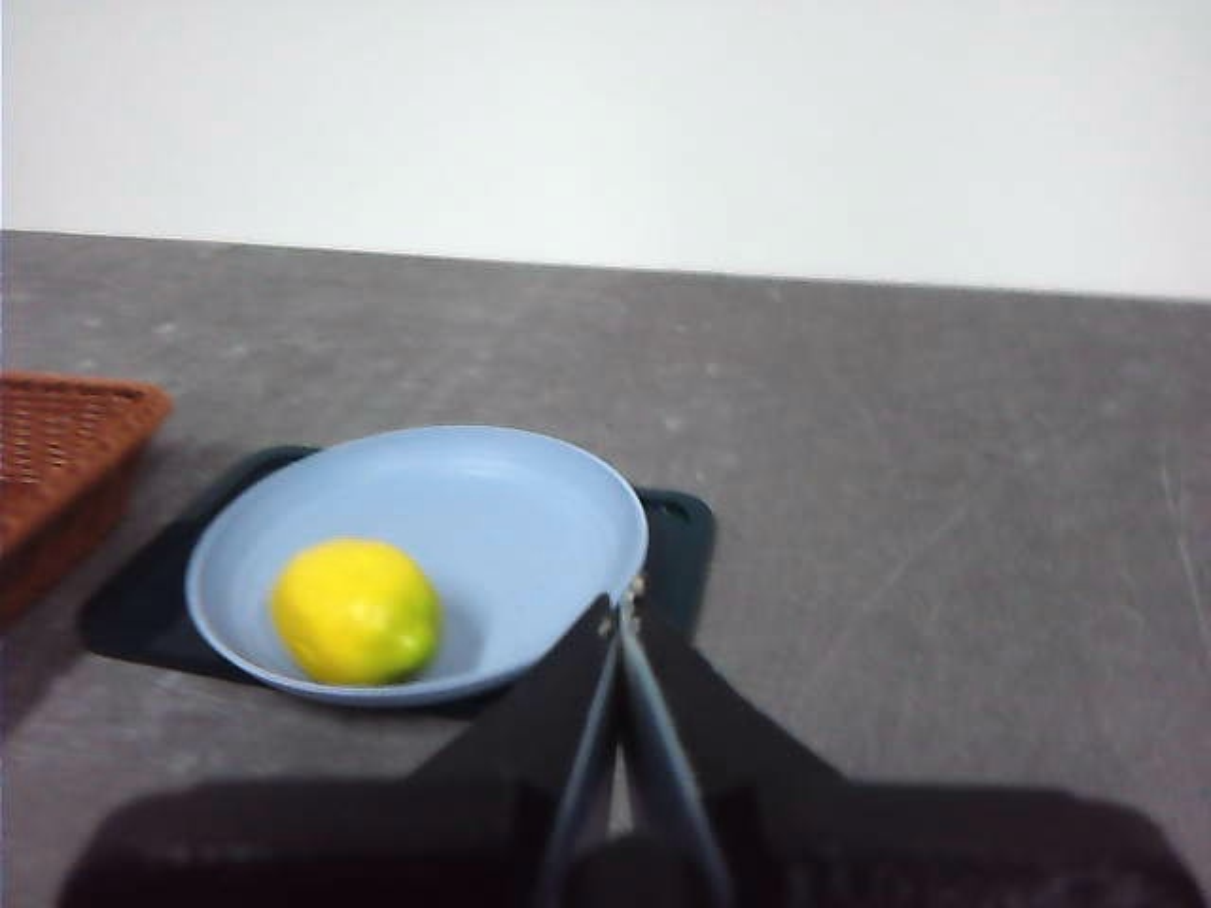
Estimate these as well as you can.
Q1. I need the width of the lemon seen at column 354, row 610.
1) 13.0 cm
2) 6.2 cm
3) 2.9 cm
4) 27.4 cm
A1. 2) 6.2 cm

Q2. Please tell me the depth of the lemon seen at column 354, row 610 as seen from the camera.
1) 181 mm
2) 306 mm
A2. 2) 306 mm

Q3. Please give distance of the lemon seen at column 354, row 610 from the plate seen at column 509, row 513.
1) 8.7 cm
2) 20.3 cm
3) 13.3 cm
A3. 3) 13.3 cm

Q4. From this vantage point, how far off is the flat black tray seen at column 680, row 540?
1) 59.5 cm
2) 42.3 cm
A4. 2) 42.3 cm

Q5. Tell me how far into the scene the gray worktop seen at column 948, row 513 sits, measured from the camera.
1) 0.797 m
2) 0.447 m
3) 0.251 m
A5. 2) 0.447 m

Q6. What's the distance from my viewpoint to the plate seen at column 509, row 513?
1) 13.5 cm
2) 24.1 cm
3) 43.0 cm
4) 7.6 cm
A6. 3) 43.0 cm

